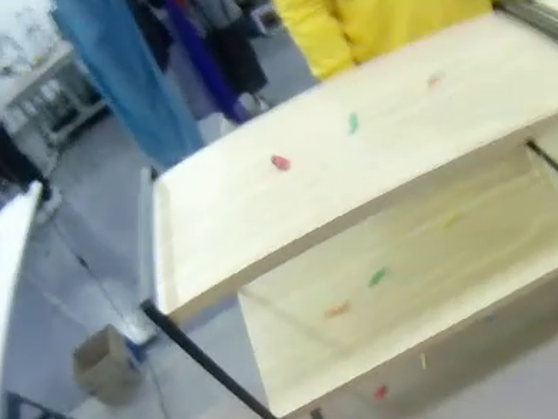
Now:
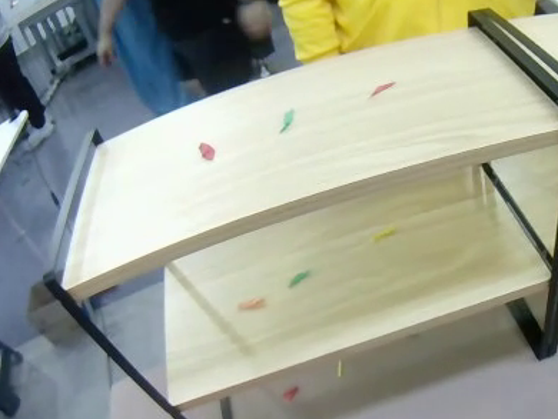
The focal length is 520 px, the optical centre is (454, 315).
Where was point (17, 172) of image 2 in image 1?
[38, 245]
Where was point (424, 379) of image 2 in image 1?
[508, 355]
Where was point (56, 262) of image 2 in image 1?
[150, 289]
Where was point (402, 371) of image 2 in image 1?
[485, 351]
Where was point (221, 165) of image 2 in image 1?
[296, 174]
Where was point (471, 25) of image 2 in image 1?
[495, 9]
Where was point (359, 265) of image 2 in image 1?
[434, 253]
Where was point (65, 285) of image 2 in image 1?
[164, 310]
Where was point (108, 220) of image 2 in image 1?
[191, 245]
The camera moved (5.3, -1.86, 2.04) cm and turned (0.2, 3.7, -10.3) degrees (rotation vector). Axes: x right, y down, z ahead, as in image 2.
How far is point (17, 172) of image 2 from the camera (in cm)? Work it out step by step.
Match in image 1: (38, 245)
Lens distortion: too large to triangulate
Estimated depth ≈ 264.0 cm
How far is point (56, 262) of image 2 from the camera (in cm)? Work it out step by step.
Match in image 1: (150, 289)
Lens distortion: too large to triangulate
Estimated depth ≈ 30.1 cm
